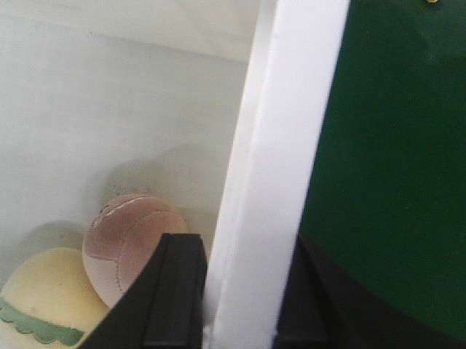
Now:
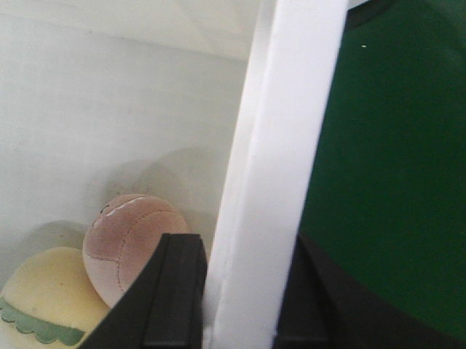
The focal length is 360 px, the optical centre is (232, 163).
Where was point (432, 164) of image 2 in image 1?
[378, 146]
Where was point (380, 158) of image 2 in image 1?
[329, 143]
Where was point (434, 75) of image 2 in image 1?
[378, 60]
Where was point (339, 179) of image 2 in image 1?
hidden
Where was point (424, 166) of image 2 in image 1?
[371, 149]
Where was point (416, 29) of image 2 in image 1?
[360, 16]
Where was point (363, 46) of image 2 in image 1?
hidden
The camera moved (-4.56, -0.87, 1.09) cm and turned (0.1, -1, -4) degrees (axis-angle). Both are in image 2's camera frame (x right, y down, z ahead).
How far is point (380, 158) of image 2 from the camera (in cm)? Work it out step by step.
In image 1: (329, 143)
Lens distortion: small
Without the rotation = (329, 143) rotated by (-0.1, 1, 4) degrees = (337, 151)
Shift in x = 337 − 380 = -43 px
Pixels from centre = 337 − 232 = 105 px
Depth = (focal length × move right − pixels from centre × move ahead) / shift = (360 × (-4.56) − 105 × 1.09) / (-43) = (-1641.6 − 114.45) / (-43) = -1756.05 / (-43) = 40.8 cm
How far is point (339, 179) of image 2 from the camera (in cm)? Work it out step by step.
In image 1: hidden, so can't triangulate
Estimated depth ≈ 40.7 cm
